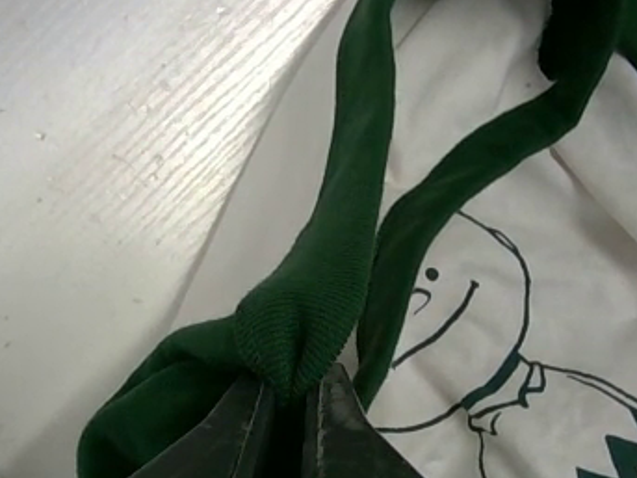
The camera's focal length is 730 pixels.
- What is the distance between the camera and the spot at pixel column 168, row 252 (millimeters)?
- 253 mm
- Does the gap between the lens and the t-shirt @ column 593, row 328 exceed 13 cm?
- Yes
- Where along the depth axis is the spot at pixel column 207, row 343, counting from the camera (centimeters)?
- 14.1 cm
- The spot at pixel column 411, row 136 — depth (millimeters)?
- 248 mm
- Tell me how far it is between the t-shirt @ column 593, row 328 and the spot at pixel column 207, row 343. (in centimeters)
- 17.6 cm
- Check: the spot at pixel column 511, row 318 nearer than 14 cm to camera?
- No
